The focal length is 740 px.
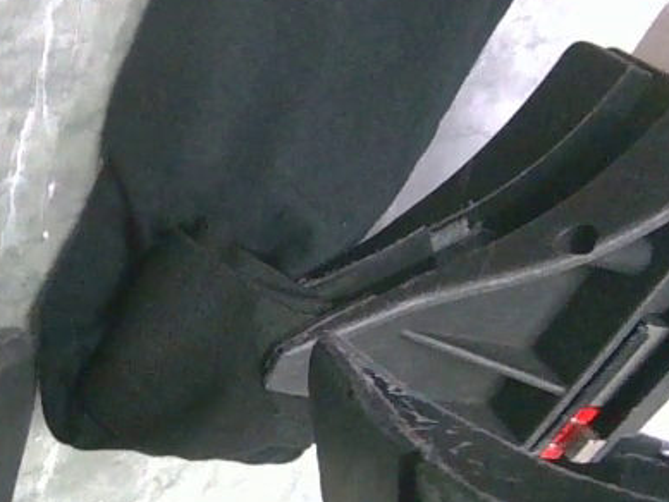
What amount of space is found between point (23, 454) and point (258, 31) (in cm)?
10.2

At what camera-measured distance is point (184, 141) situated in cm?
15.8

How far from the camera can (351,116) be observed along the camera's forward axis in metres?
0.193

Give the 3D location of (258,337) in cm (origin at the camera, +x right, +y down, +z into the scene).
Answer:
(-1.8, 2.0, 17.2)

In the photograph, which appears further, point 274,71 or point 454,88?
point 454,88

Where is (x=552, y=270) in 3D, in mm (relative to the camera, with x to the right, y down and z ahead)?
(49, 5, 183)

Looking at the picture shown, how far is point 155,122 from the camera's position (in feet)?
0.504

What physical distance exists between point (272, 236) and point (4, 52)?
0.080 meters

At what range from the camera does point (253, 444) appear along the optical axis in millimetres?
185

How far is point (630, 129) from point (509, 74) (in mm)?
141

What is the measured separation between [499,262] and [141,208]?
0.276 ft

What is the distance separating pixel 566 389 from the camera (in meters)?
0.199

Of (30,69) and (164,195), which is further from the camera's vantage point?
(164,195)

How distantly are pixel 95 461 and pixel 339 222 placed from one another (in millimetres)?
86

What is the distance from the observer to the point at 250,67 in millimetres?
164

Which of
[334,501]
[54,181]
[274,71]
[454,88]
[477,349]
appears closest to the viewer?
[334,501]

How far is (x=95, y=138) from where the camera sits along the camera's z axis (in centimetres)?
14.8

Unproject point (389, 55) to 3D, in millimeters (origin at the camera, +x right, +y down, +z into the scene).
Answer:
(13, -50, 198)

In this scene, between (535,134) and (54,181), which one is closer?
(54,181)

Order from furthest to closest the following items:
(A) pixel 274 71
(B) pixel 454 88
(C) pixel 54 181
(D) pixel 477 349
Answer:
(B) pixel 454 88, (D) pixel 477 349, (A) pixel 274 71, (C) pixel 54 181

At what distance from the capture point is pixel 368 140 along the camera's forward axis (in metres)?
0.199

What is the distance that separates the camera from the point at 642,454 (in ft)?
1.570

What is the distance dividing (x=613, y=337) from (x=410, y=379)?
49 mm
